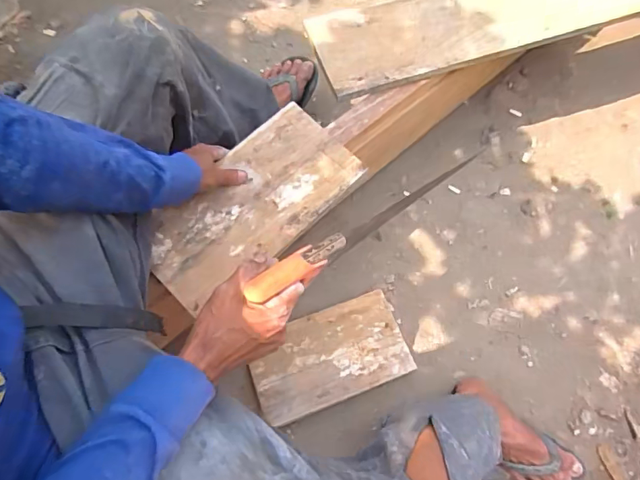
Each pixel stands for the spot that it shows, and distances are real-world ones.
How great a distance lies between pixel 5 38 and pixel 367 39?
83.9 centimetres

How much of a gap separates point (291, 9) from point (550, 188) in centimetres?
77.4

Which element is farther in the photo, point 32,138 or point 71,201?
point 71,201

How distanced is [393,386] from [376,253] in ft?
0.89

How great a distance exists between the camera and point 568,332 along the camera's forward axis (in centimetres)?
95.6

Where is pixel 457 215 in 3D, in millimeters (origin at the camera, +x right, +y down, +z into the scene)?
(300, -54, 1035)

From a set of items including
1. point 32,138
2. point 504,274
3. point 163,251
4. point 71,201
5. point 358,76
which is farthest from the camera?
point 504,274

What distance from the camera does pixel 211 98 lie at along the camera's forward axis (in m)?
0.71

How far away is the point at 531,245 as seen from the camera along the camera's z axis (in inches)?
40.43

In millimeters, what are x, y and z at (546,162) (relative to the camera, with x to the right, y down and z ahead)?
(524, -178, 1099)

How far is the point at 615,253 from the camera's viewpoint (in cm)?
102.5

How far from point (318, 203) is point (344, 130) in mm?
152

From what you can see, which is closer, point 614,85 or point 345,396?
point 345,396

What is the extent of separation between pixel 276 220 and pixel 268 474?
352 mm

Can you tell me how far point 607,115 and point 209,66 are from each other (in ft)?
3.22

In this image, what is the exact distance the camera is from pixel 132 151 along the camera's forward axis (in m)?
0.54

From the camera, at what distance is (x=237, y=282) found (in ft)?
1.59

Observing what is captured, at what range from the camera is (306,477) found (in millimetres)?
463

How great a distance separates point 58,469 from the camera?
0.39 m

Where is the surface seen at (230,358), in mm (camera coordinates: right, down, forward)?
(-90, 118, 466)

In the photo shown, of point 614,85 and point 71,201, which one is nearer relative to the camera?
point 71,201

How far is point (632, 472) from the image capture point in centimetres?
85.6

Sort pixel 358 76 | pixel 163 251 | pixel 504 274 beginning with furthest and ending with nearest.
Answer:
pixel 504 274 > pixel 358 76 > pixel 163 251
